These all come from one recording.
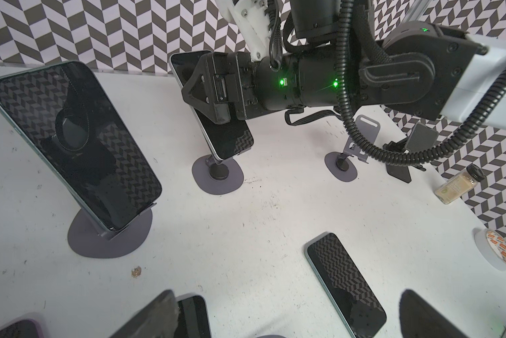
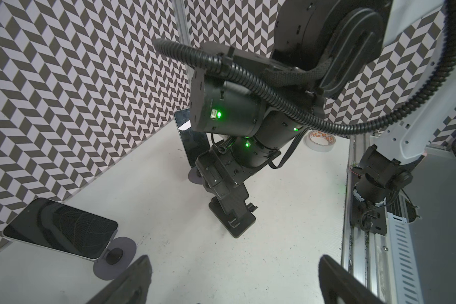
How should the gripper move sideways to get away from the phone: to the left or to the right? right
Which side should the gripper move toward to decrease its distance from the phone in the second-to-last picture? right
